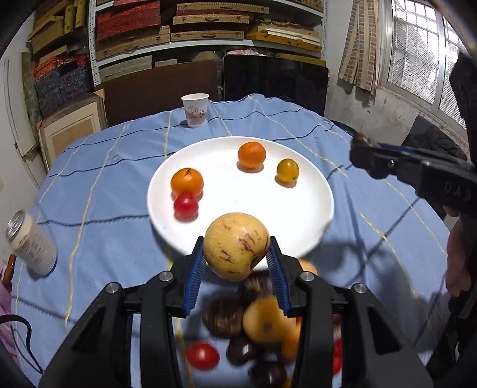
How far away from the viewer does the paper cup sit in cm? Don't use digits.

forty-one centimetres

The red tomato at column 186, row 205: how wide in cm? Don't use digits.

three centimetres

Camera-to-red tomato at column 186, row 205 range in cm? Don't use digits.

twenty-two centimetres

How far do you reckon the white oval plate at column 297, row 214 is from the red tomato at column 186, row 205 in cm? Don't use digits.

fifteen centimetres

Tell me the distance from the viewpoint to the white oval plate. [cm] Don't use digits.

twenty-four centimetres

